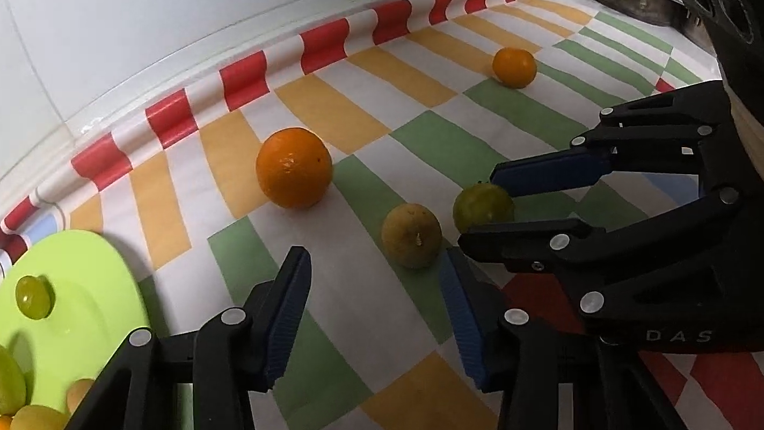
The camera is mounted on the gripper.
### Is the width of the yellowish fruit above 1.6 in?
no

